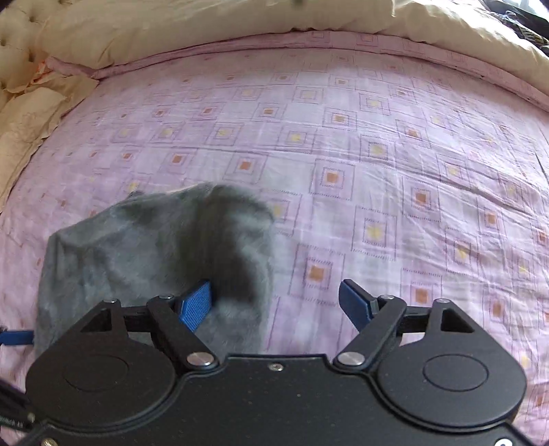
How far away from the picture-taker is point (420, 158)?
0.705 ft

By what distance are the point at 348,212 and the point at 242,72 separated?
28.1 cm

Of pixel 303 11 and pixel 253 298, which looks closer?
pixel 253 298

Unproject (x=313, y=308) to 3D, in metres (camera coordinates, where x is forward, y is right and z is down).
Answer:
(0.166, 0.024, 0.057)

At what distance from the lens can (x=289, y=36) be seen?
355 millimetres

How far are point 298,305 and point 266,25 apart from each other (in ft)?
1.423

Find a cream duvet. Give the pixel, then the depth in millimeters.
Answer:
(240, 24), 342 millimeters

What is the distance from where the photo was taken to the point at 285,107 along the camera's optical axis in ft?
0.895

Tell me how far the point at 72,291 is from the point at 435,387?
0.717 feet

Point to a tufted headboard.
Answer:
[13, 37]

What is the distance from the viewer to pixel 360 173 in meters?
0.214

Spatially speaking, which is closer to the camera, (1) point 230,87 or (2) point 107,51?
(1) point 230,87

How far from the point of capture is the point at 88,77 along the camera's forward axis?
432 millimetres

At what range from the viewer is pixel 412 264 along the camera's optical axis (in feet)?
0.560

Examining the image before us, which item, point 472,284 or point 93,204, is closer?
point 472,284

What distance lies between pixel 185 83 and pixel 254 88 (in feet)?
0.422

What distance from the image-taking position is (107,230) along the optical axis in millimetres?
163

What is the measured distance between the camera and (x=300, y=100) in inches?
10.88

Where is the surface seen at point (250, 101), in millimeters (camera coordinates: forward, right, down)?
(289, -34, -152)
